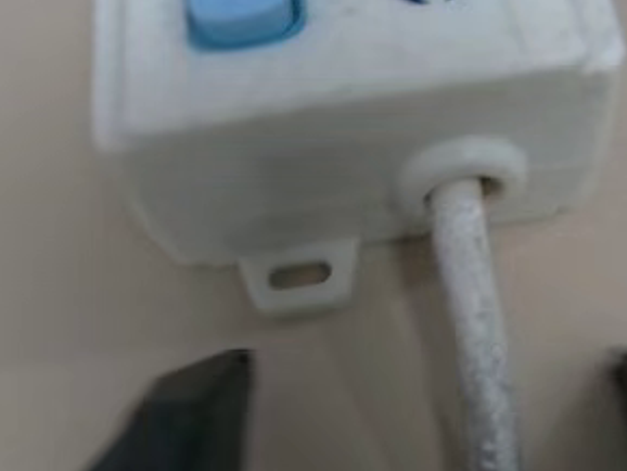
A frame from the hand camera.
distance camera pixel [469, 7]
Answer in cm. 9.8 centimetres.
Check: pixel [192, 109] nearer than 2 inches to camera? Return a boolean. False
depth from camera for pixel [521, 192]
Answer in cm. 11.1 centimetres.
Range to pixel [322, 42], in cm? 9.9 centimetres.
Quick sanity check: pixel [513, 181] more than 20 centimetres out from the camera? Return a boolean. False
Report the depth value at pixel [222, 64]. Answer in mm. 99 millimetres.
